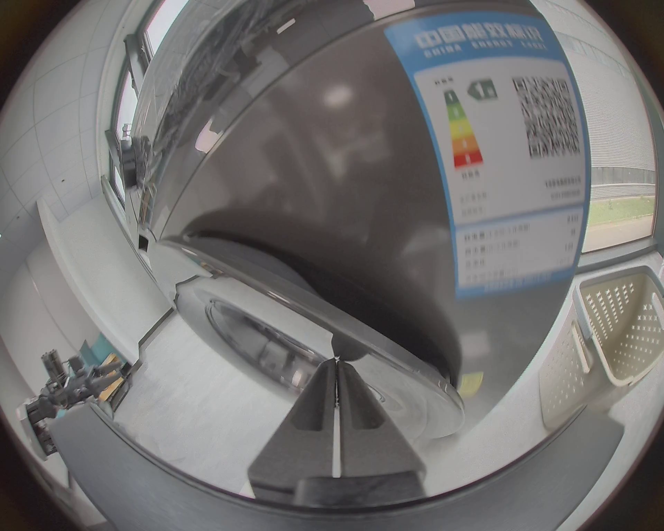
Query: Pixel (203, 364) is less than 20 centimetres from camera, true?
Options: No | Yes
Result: No
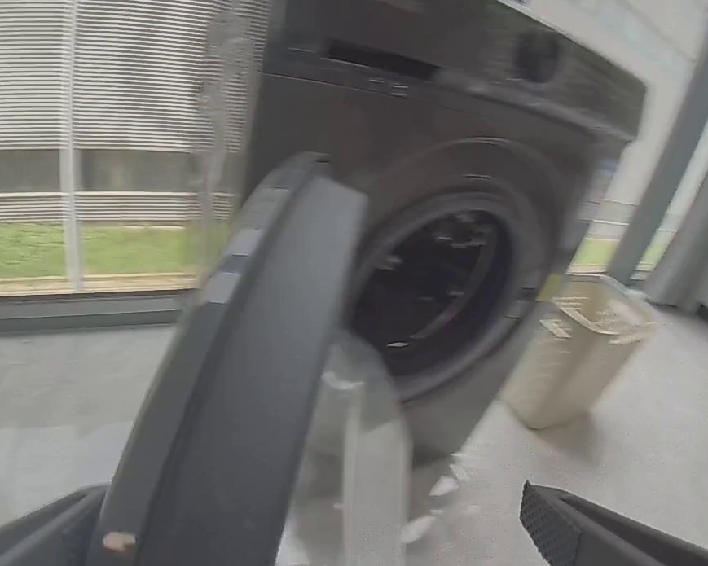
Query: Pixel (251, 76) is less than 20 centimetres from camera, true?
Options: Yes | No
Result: No
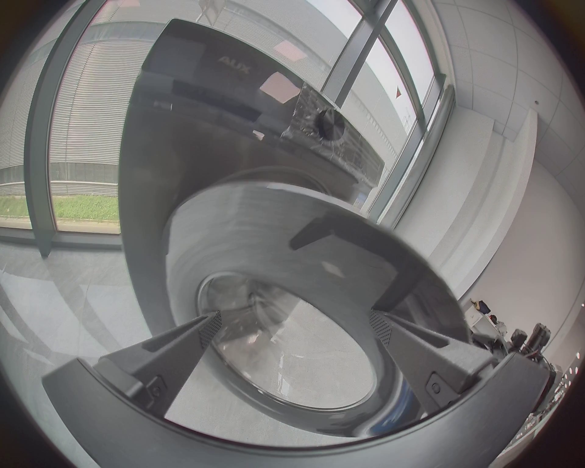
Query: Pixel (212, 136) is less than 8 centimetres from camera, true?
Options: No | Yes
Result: No
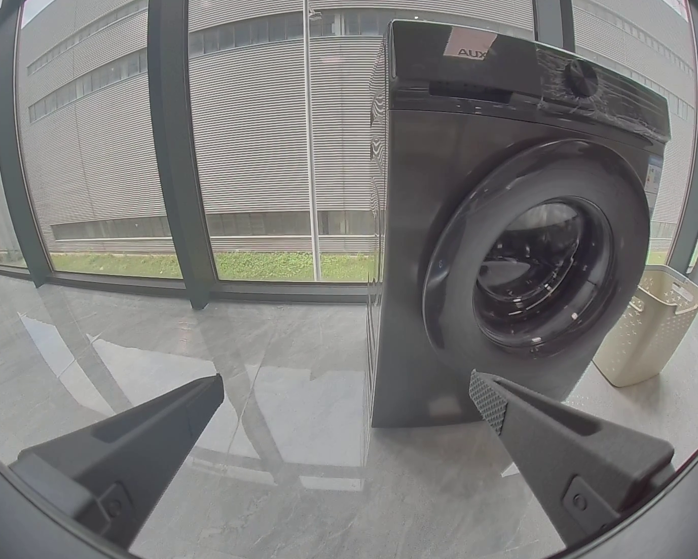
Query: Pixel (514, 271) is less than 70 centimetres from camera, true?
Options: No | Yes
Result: Yes
